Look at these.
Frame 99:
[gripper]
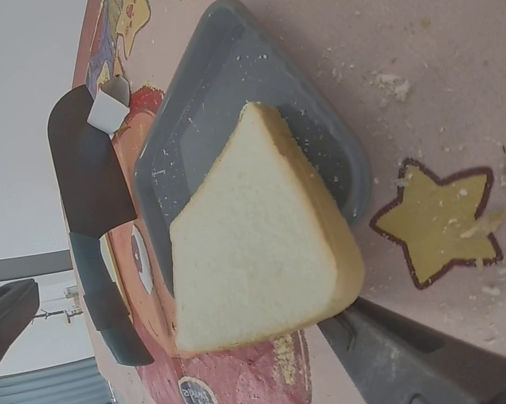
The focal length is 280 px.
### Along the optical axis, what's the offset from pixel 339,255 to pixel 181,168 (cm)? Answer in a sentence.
The difference in camera distance, pixel 181,168 minus pixel 339,255, is 9.7 centimetres.

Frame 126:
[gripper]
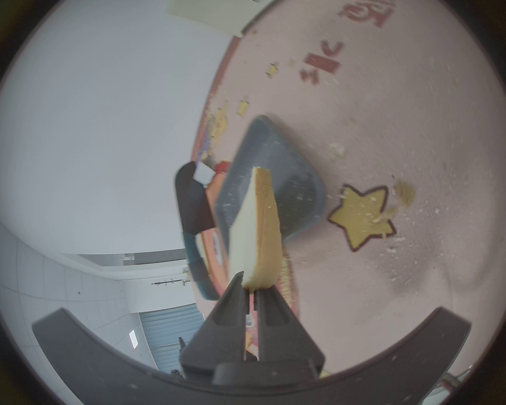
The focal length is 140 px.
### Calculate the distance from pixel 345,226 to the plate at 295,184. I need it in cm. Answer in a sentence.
Measured in 3D, the distance from pixel 345,226 to the plate at 295,184 is 4.1 centimetres.

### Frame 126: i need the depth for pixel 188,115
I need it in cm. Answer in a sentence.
Pixel 188,115 appears at a camera distance of 34.9 centimetres.

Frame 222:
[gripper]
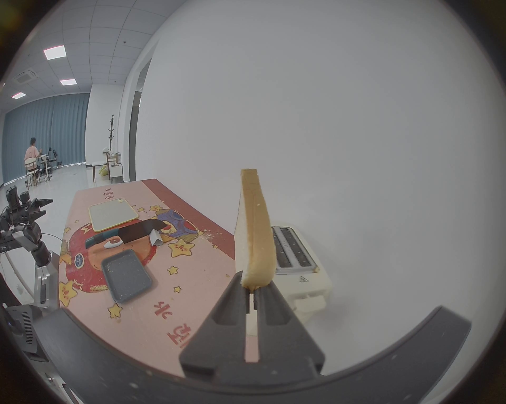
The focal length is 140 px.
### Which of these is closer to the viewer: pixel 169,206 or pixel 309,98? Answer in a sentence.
Of pixel 169,206 and pixel 309,98, the one in front from the camera's view is pixel 309,98.

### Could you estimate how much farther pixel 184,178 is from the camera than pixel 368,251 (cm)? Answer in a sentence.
The distance from the camera to pixel 184,178 exceeds that to pixel 368,251 by 39.3 centimetres.

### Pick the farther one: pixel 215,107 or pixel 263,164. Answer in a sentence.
Measured from the camera, the farther of pixel 215,107 and pixel 263,164 is pixel 215,107.

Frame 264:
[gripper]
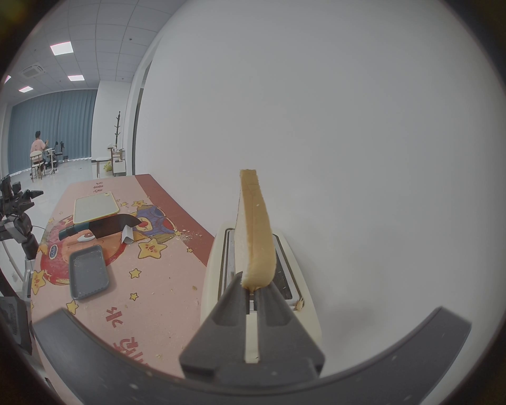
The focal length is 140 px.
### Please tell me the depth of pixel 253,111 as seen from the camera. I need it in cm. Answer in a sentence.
The distance from the camera to pixel 253,111 comes out to 27.3 centimetres.

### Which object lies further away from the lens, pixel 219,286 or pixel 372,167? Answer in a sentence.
Between pixel 219,286 and pixel 372,167, the more distant from the lens is pixel 372,167.

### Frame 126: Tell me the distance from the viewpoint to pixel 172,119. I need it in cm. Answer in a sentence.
From the lens, pixel 172,119 is about 33.5 centimetres away.

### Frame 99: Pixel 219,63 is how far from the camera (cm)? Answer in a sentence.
The z-distance from the camera to pixel 219,63 is 12.3 centimetres.

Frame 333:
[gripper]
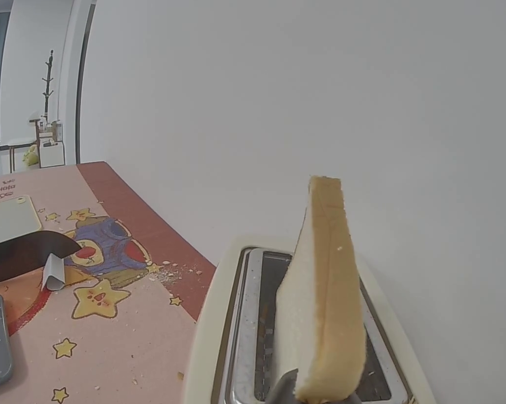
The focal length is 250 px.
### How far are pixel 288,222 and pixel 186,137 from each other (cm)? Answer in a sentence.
From pixel 288,222 to pixel 186,137 it is 26.6 centimetres.

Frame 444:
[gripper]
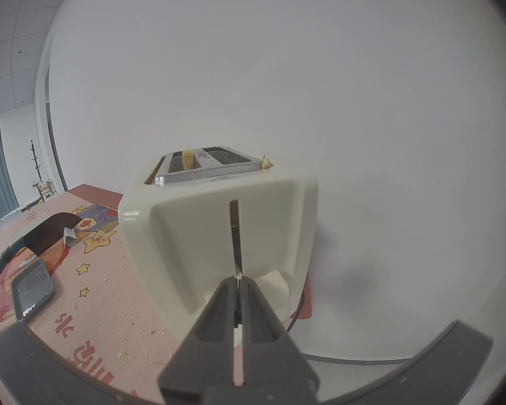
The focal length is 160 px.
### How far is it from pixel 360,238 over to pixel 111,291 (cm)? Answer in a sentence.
The direct distance between pixel 360,238 and pixel 111,291 works out to 41.0 centimetres.

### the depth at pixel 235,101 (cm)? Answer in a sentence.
The z-distance from the camera to pixel 235,101 is 22.4 centimetres.

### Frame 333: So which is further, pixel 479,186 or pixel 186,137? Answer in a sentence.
Checking pixel 479,186 against pixel 186,137, the farther from the camera turns out to be pixel 186,137.

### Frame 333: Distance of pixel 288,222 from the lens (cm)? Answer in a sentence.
In camera coordinates, pixel 288,222 has a depth of 29.4 centimetres.

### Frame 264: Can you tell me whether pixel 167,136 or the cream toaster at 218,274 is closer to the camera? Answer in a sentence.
Weighing pixel 167,136 against the cream toaster at 218,274 for camera distance, the nearer is the cream toaster at 218,274.

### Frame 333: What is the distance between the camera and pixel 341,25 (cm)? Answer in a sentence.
Pixel 341,25 appears at a camera distance of 22.0 centimetres.

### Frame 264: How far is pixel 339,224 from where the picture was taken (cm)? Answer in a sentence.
The distance between the lens and pixel 339,224 is 20.6 centimetres.

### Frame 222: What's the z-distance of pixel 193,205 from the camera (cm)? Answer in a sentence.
Pixel 193,205 lies at roughly 64.3 centimetres from the camera.

